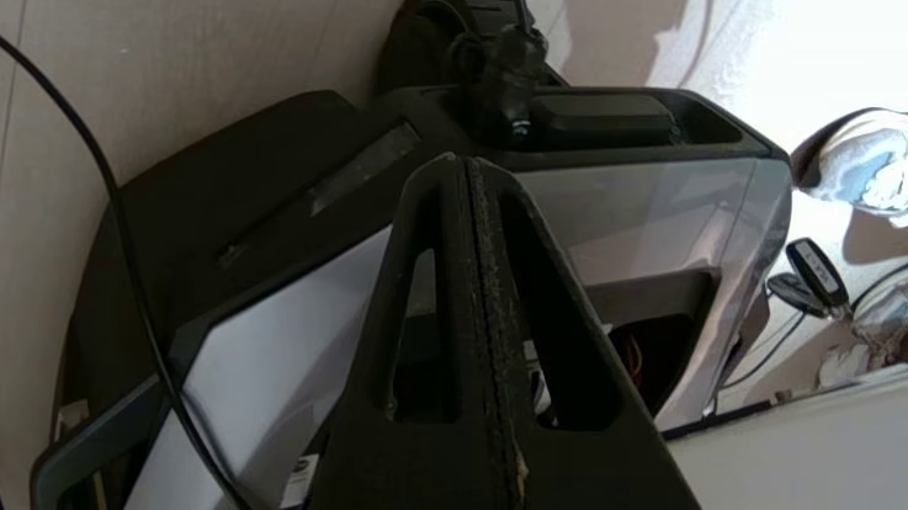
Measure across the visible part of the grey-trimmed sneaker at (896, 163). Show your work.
Physical size ≈ 13.3 cm
Opposite edges: (896, 112), (896, 224)
Size in the image = 224 - 112 = 112 px
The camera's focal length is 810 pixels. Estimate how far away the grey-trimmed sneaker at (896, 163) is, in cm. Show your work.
Distance from the camera = focal length × physical size / size in the image = 810 × 13.3 / 112 = 96.2 cm
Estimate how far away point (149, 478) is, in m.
0.464
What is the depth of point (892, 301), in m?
1.295
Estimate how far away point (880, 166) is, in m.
0.918
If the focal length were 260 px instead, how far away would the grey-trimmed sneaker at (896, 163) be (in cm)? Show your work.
Distance from the camera = focal length × physical size / size in the image = 260 × 13.3 / 112 = 30.9 cm
